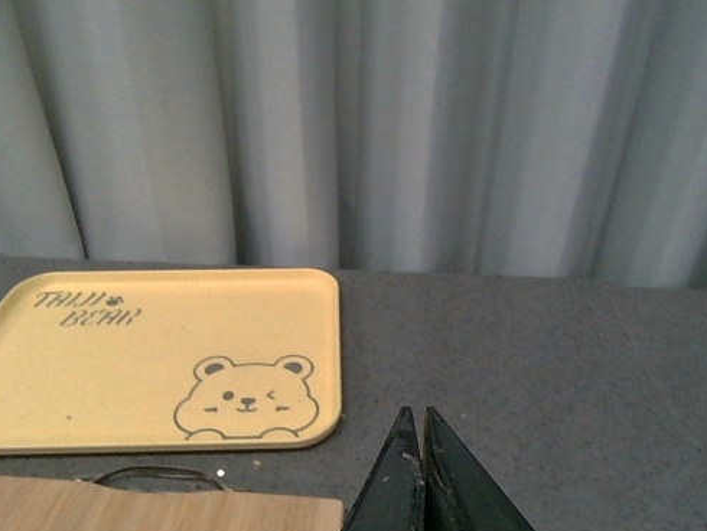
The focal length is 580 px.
Q1. distance pixel (651, 361) and pixel (289, 23)
Options: 608 mm | 420 mm
A1. 420 mm

Q2. What's the distance from my viewpoint to pixel (289, 23)?
Options: 760 mm | 318 mm | 491 mm
A2. 491 mm

Q3. Check if pixel (534, 237) is closer to camera than pixel (651, 361).
Options: No | Yes
A3. No

